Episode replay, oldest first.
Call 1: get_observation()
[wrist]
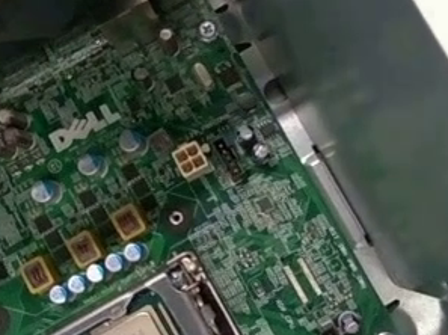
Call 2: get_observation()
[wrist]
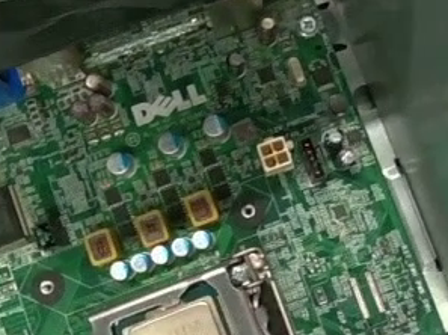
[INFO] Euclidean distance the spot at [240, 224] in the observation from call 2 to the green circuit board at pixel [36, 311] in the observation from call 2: 3 inches.
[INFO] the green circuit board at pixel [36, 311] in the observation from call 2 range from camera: 8 inches.
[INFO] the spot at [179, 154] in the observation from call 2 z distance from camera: 8 inches.
